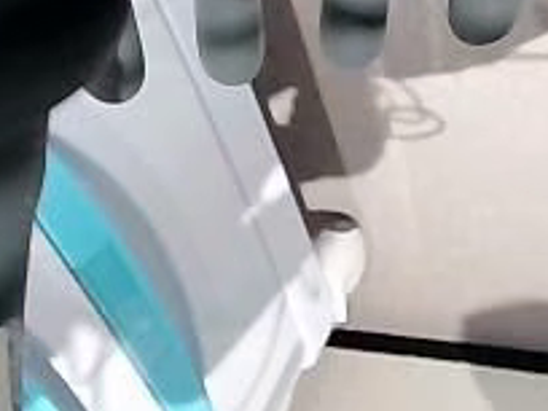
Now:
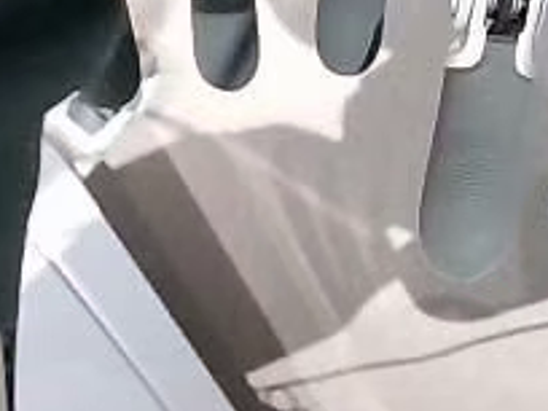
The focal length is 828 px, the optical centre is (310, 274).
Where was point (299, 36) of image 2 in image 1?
out of view
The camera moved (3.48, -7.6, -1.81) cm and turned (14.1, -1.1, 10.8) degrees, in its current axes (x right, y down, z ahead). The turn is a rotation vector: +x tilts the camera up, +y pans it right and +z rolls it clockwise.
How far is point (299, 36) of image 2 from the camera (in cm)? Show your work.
Match in image 1: out of view, so can't triangulate
Estimated depth: about 69.3 cm
